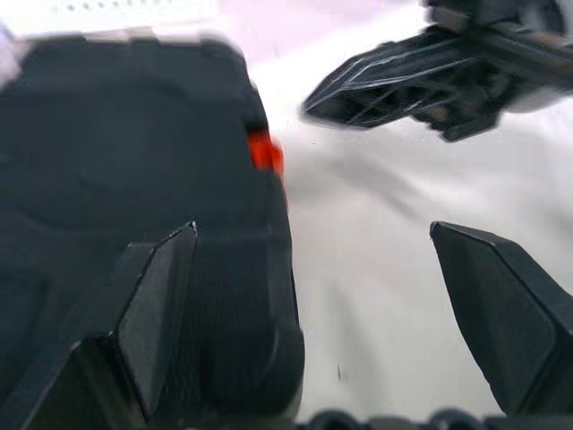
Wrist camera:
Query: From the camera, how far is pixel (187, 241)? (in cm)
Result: Approx. 10 centimeters.
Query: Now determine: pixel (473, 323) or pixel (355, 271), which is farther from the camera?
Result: Pixel (355, 271).
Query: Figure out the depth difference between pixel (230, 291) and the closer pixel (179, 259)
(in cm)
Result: Approx. 2 centimeters.
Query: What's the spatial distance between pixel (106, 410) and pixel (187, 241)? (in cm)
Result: Approx. 5 centimeters.
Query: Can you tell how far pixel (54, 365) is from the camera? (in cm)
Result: Approx. 5 centimeters.
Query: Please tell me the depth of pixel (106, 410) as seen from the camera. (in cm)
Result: Approx. 6 centimeters.
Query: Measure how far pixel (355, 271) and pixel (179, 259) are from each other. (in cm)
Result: Approx. 13 centimeters.
